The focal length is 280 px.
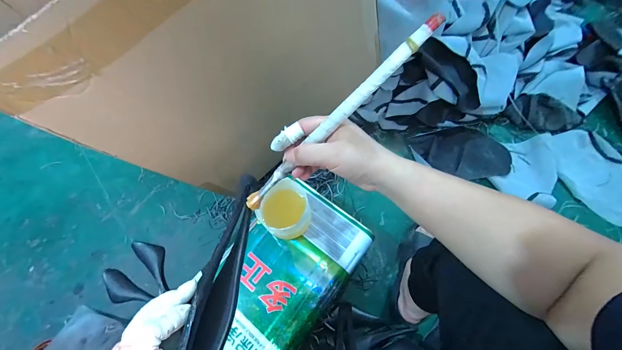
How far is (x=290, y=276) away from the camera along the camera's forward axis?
52.2 centimetres

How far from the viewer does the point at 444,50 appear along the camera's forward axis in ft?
2.49

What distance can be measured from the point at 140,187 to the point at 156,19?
0.69m

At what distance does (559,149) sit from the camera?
0.80 meters

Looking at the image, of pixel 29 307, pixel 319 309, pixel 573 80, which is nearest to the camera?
pixel 319 309

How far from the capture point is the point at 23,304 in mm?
752

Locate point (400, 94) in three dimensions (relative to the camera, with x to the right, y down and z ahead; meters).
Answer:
(0.284, -0.257, 0.877)

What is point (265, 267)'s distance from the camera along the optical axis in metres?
0.53

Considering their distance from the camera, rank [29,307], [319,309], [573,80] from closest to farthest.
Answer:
1. [319,309]
2. [29,307]
3. [573,80]

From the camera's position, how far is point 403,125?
888 mm

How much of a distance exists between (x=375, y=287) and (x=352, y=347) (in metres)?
0.17

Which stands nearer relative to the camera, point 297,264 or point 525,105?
point 297,264

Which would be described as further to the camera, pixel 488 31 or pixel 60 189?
pixel 60 189

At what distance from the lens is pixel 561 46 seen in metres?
0.84

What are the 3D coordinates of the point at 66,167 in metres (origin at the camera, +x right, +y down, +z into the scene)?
(-0.799, -0.025, 0.910)

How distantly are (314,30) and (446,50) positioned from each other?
0.43 m

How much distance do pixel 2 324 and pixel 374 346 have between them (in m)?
0.95

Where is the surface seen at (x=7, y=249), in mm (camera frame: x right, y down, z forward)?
(-882, 218, 812)

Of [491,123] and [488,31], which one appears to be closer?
[488,31]

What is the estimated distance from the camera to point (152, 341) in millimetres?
227

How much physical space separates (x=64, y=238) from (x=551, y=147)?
144.9 cm

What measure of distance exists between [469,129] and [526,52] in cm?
27.0

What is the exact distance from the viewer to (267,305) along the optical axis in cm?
50.0
